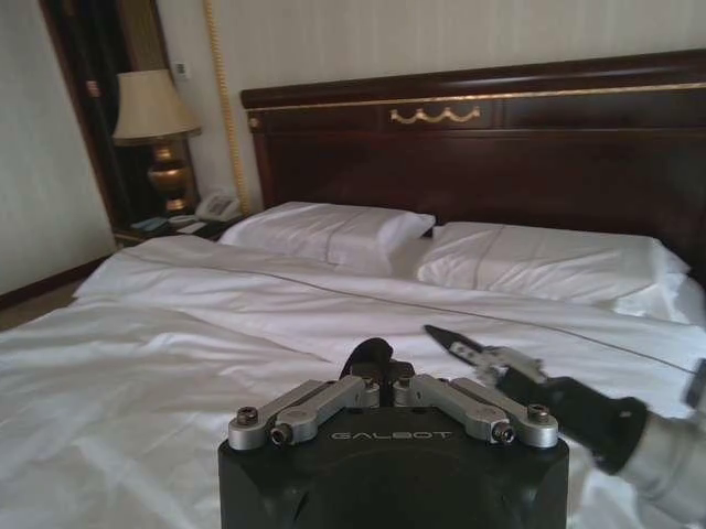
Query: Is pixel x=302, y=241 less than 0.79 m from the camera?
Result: Nope.
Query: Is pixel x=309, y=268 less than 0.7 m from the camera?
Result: Nope.
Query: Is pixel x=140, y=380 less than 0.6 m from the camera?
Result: Nope.
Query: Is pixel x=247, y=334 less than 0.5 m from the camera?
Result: Nope.
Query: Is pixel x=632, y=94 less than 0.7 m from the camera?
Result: Nope.
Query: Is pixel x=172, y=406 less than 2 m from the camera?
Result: Yep.
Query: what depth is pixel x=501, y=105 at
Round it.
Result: 1.5 m.
